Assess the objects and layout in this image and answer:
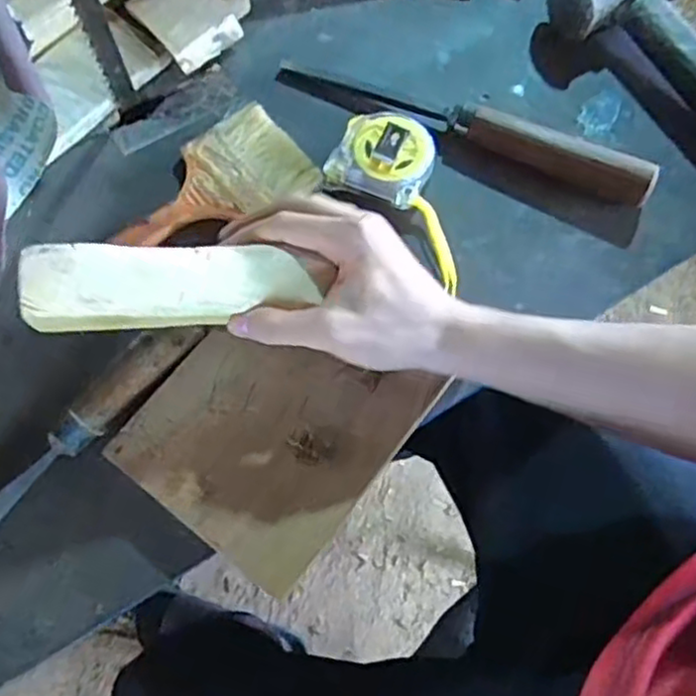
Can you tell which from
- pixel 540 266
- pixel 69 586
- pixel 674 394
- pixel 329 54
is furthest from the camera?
pixel 329 54

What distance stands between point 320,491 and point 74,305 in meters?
0.18

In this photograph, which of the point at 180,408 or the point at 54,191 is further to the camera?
the point at 54,191

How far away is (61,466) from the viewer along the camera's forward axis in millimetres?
451

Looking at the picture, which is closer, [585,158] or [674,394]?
[674,394]

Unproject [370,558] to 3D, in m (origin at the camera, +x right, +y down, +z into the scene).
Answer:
(0.036, 0.342, 1.149)

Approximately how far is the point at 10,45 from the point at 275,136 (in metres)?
0.19

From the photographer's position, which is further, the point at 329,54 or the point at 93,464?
the point at 329,54

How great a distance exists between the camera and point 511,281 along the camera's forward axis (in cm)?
50.2

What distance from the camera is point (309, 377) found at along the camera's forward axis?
0.45 meters

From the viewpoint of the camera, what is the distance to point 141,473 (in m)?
0.43

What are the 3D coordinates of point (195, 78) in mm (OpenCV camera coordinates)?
(-122, -215, 565)

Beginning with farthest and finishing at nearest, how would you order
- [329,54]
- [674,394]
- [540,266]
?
1. [329,54]
2. [540,266]
3. [674,394]

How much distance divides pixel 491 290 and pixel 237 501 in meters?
0.23

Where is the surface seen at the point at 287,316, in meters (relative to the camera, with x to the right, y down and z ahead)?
(-0.034, -0.017, 0.392)

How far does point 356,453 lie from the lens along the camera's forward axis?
44.0 cm

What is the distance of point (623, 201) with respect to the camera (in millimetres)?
513

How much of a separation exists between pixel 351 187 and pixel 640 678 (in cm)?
36.8

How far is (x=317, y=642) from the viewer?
1088mm

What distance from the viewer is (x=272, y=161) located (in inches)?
20.61

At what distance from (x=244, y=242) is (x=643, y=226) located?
0.974ft

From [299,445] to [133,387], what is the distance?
4.47 inches

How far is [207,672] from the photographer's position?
531mm
